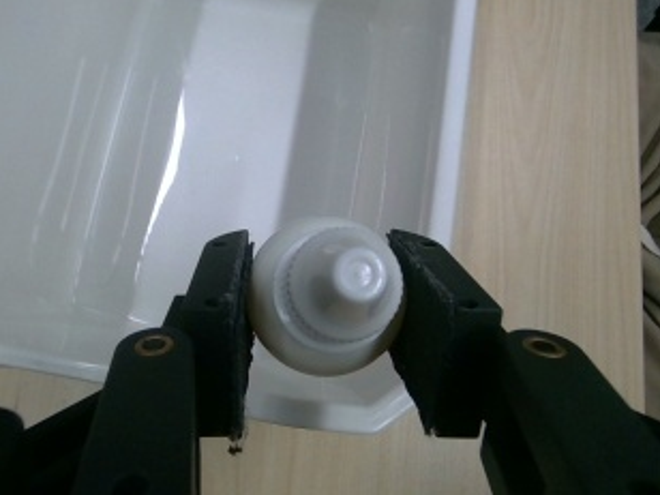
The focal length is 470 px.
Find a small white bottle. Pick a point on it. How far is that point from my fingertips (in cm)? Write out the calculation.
Where the fingertips would meet: at (318, 269), depth: about 11.4 cm
Small white bottle: at (326, 303), depth: about 8.0 cm
Forward = object depth - fingertip depth = 8.0 - 11.4 = -3.4 cm
Right of the fingertips: about -0.1 cm
Down from the fingertips: about 0.4 cm
Straight-line distance = sqrt(forward^2 + right^2 + down^2) = sqrt((-3.4)^2 + (-0.1)^2 + 0.4^2) = 3.4 cm
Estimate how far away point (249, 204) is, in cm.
27.6
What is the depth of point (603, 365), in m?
0.26
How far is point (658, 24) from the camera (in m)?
0.54
